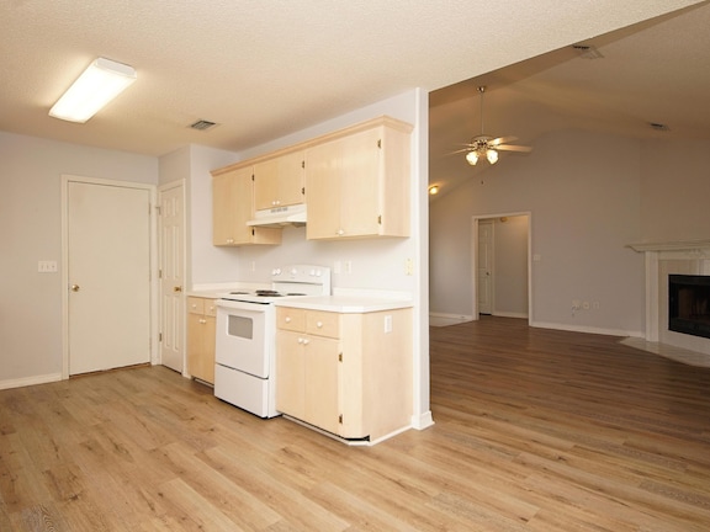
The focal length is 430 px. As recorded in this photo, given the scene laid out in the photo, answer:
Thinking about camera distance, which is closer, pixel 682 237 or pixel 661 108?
pixel 661 108

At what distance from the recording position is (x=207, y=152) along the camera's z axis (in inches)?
185

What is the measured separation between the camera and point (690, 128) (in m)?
5.14

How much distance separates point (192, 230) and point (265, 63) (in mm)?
2341

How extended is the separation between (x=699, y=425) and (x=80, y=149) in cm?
604

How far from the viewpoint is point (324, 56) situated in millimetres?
2629

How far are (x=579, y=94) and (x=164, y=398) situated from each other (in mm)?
5121

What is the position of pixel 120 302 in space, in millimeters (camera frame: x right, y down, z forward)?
(-2614, 406, 4821)

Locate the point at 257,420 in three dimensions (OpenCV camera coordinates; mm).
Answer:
(-733, 1158, 3242)

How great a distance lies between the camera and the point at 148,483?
2.32m

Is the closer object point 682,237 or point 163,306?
point 163,306

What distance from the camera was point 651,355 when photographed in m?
5.47

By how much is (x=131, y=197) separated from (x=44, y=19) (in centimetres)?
290

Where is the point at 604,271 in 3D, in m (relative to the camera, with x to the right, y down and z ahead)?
(4.03, 0.09, 7.01)

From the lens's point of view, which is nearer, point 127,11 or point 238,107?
point 127,11

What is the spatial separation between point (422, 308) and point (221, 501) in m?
1.73

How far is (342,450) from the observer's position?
273 cm

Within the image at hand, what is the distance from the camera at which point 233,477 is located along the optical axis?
2381 millimetres

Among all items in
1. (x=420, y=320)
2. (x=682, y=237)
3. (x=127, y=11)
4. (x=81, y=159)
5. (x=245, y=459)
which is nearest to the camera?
(x=127, y=11)

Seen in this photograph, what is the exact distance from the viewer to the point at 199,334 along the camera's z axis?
421cm

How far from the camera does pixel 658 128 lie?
542 centimetres

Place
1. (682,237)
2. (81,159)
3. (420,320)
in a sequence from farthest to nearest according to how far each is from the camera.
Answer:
(682,237), (81,159), (420,320)

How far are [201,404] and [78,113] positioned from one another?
253cm
